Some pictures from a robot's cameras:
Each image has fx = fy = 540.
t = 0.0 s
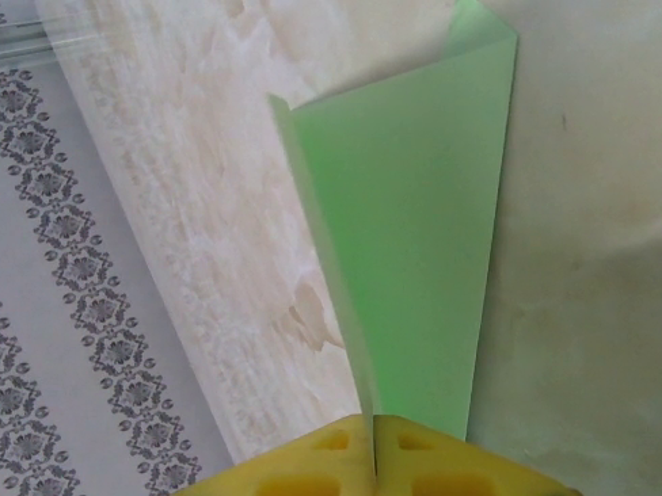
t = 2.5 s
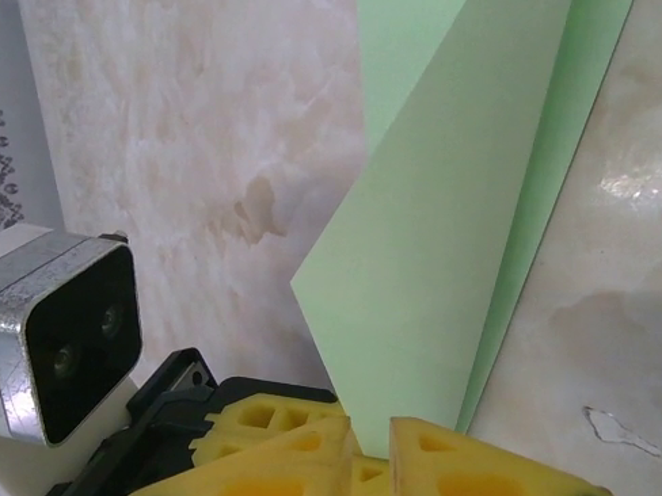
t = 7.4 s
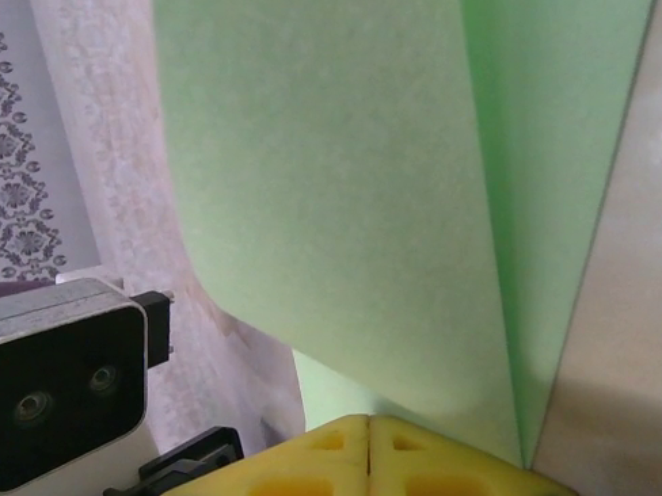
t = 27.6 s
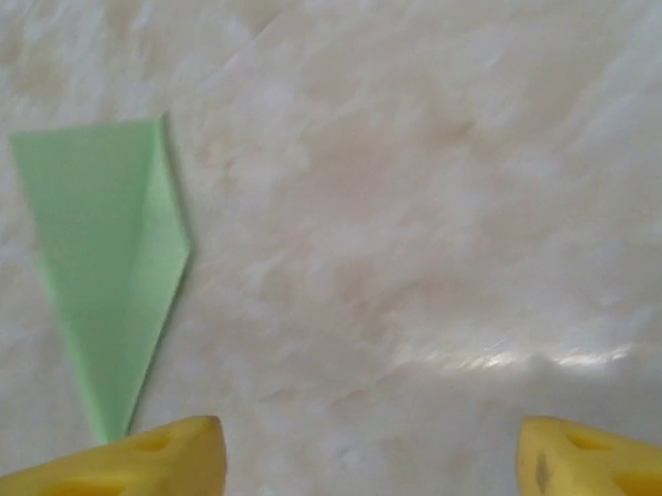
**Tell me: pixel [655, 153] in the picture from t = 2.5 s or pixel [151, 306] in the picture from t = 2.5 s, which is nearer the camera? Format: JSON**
{"value": "pixel [655, 153] in the picture from t = 2.5 s"}

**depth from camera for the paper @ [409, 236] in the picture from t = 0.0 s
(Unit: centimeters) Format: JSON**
{"value_cm": 10.4}

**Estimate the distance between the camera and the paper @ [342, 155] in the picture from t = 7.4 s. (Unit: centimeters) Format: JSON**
{"value_cm": 6.9}

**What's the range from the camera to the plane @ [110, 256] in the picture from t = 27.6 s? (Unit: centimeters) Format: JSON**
{"value_cm": 34.3}

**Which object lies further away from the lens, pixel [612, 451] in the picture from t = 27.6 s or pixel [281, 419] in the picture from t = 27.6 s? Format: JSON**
{"value": "pixel [281, 419] in the picture from t = 27.6 s"}

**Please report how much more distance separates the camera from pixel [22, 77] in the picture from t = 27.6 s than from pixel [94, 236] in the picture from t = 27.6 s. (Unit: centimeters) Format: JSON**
{"value_cm": 7.5}

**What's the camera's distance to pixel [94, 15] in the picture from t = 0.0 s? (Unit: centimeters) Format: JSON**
{"value_cm": 35.8}

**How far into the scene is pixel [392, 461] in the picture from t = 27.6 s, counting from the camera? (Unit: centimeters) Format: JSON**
{"value_cm": 22.9}

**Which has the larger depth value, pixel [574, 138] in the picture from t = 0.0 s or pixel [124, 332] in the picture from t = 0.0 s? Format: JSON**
{"value": "pixel [124, 332] in the picture from t = 0.0 s"}

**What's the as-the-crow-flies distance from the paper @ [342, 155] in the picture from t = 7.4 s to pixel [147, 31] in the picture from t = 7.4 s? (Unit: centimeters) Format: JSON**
{"value_cm": 14.7}

